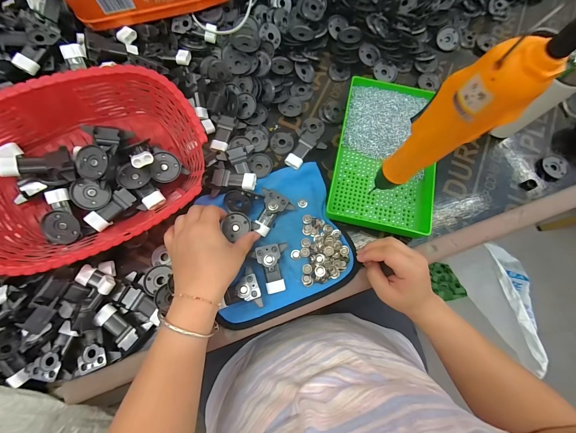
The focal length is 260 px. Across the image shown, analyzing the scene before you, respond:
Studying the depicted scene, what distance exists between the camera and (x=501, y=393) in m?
0.298

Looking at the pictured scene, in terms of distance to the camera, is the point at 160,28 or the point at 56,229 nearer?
the point at 56,229

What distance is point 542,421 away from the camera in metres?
0.280

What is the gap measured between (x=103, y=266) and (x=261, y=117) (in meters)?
0.328

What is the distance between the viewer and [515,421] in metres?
0.289

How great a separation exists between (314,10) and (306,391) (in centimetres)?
57.9

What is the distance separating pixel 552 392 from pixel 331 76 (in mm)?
540

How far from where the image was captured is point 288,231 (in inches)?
15.22

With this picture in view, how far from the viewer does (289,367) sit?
32.6 centimetres

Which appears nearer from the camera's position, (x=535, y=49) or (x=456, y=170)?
(x=535, y=49)

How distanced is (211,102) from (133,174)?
0.562 feet

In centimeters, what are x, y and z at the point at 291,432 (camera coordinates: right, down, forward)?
(0.3, 19.6, 23.2)

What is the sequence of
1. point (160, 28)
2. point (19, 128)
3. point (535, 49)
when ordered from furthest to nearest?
point (160, 28) → point (19, 128) → point (535, 49)

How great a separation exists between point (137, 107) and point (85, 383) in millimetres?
373

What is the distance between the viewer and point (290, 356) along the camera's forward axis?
0.339 meters

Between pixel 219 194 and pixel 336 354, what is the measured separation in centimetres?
26.8

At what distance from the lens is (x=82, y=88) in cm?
30.9

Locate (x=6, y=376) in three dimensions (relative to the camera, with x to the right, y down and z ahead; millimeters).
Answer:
(-338, 191, 308)

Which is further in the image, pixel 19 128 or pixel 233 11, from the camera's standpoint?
pixel 233 11

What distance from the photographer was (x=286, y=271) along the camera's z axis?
1.205 feet

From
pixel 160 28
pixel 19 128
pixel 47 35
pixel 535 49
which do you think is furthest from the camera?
pixel 160 28

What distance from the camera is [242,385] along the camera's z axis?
0.345 meters

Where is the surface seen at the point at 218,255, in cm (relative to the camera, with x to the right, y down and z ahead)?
(-7.7, 4.3, 28.6)
